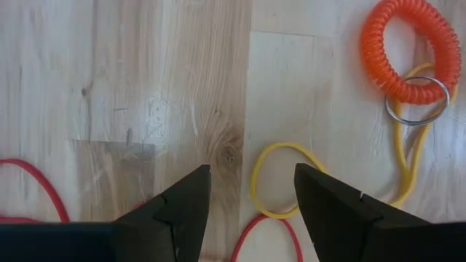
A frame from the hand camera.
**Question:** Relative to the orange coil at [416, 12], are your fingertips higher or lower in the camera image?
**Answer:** In the camera image, the fingertips appear lower than the orange coil at [416, 12].

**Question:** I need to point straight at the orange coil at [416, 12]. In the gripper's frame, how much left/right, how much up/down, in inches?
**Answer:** You'd move 3.2 in right and 2.9 in up.

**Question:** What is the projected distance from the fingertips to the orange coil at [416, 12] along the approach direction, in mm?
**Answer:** 34 mm along the approach axis.

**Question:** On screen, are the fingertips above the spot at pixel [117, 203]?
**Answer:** Yes.

